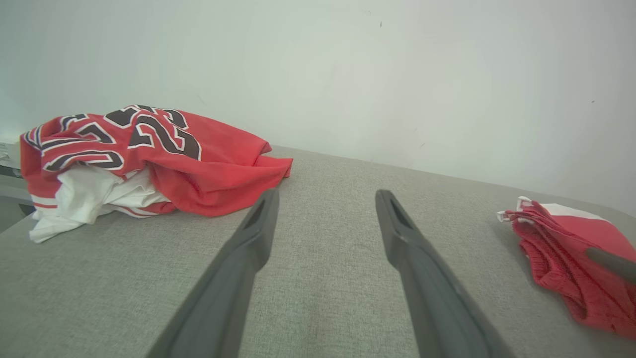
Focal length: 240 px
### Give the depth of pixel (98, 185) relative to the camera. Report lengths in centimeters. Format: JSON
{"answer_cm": 21.0}

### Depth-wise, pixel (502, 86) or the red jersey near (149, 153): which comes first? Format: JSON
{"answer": "red jersey near (149, 153)"}

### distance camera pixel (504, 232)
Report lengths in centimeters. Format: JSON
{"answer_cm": 31.9}

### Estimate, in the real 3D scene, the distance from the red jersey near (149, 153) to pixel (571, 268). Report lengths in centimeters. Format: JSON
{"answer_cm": 40.7}

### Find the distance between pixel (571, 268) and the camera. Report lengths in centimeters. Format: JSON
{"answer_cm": 22.3}

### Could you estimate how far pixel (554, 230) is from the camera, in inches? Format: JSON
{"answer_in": 9.5}

